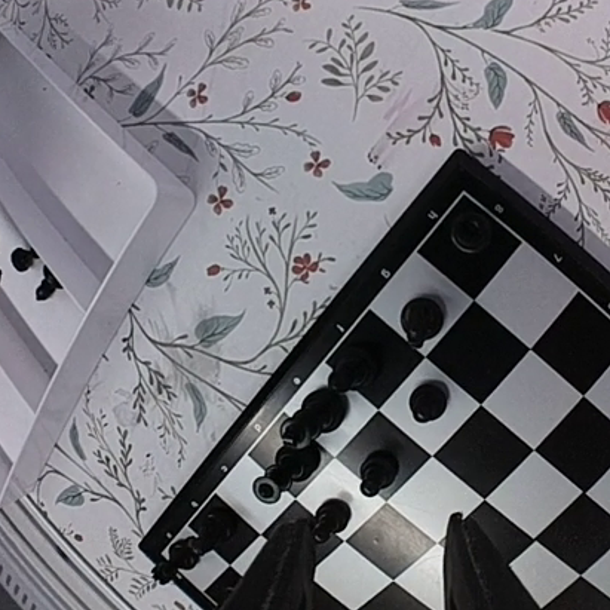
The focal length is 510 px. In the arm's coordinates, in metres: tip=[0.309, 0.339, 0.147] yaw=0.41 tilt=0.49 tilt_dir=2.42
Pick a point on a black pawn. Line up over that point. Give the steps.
Black pawn: at (431, 397)
Going straight down, the gripper lands at: (436, 407)
Offset right in the image: about -0.002 m
Offset up in the image: about 0.004 m
Image right, in the arm's axes = (cos(yaw), sin(yaw)) = (cos(0.41), sin(0.41)) = (0.917, 0.399)
Image up, in the arm's axes = (-sin(yaw), cos(yaw)) = (-0.399, 0.917)
Move = offset right * image right + offset up * image up = -0.002 * (0.917, 0.399) + 0.004 * (-0.399, 0.917) = (-0.003, 0.003) m
Goal = tip + move = (0.309, 0.339) + (-0.003, 0.003) = (0.306, 0.342) m
Length of the move = sqrt((-0.003)^2 + 0.003^2) = 0.004 m
Lined up before moving (within 0.02 m)? 0.004 < 0.02, so yes
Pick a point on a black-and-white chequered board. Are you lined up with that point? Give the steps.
Black-and-white chequered board: at (598, 450)
Going straight down, the gripper lands at: (436, 407)
Offset right in the image: about 0.071 m
Offset up in the image: about -0.022 m
Image right, in the arm's axes = (cos(yaw), sin(yaw)) = (cos(0.41), sin(0.41)) = (0.917, 0.399)
Image up, in the arm's axes = (-sin(yaw), cos(yaw)) = (-0.399, 0.917)
Move = offset right * image right + offset up * image up = 0.071 * (0.917, 0.399) + (-0.022) * (-0.399, 0.917) = (0.074, 0.008) m
Goal = tip + move = (0.309, 0.339) + (0.074, 0.008) = (0.383, 0.347) m
Length of the move = sqrt(0.074^2 + 0.008^2) = 0.074 m
Lined up (within 0.02 m)? 0.074 >= 0.02, so no
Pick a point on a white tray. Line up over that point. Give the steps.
White tray: at (31, 159)
Going straight down, the gripper lands at: (436, 407)
Offset right in the image: about -0.260 m
Offset up in the image: about 0.142 m
Image right, in the arm's axes = (cos(yaw), sin(yaw)) = (cos(0.41), sin(0.41)) = (0.917, 0.399)
Image up, in the arm's axes = (-sin(yaw), cos(yaw)) = (-0.399, 0.917)
Move = offset right * image right + offset up * image up = -0.260 * (0.917, 0.399) + 0.142 * (-0.399, 0.917) = (-0.295, 0.026) m
Goal = tip + move = (0.309, 0.339) + (-0.295, 0.026) = (0.014, 0.365) m
Length of the move = sqrt((-0.295)^2 + 0.026^2) = 0.296 m
Lined up before moving (within 0.02 m)? 0.296 >= 0.02, so no
